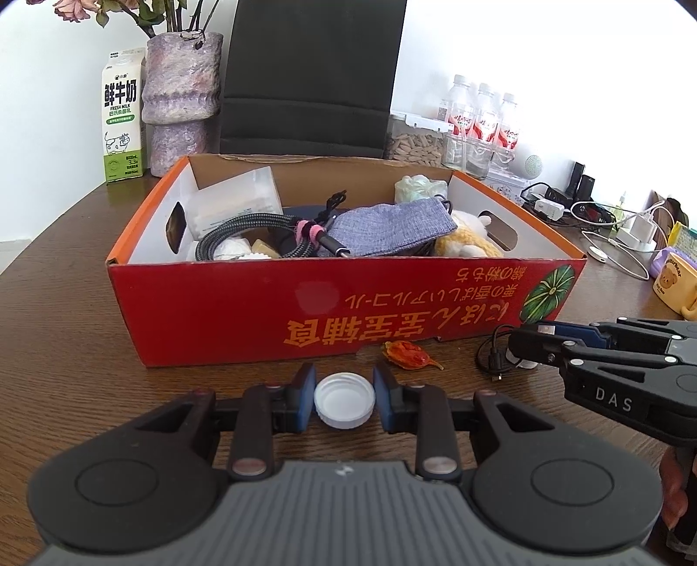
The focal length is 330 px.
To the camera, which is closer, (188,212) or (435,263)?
(435,263)

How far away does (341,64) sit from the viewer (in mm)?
397

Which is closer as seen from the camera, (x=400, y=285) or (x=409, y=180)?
(x=400, y=285)

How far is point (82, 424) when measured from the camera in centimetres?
12.2

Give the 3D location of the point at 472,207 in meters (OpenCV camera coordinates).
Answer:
(0.151, -0.100, 0.357)

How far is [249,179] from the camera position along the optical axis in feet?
0.92

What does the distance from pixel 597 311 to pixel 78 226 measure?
2.059 ft

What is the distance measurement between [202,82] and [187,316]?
1.390 ft

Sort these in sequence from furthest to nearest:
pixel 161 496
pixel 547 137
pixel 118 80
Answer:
pixel 547 137 > pixel 118 80 > pixel 161 496

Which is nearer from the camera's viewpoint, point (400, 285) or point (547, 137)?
point (400, 285)

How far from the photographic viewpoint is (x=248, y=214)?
0.849ft

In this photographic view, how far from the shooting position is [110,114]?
0.37 metres

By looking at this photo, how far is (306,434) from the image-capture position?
0.15 metres

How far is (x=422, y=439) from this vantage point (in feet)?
0.23

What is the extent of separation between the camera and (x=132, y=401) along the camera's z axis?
144mm

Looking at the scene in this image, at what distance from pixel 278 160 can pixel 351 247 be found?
16.9 cm

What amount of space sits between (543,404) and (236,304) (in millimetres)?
200

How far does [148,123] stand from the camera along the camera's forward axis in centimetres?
39.1

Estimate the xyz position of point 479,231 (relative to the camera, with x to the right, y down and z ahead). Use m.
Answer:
(0.131, -0.059, 0.298)

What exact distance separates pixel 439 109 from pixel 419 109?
40 millimetres

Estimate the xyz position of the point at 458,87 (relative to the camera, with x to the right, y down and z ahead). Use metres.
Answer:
(0.213, -0.386, 0.500)

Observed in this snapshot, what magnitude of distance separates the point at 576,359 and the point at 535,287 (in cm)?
9.5

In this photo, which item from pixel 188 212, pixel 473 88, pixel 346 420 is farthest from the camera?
pixel 473 88
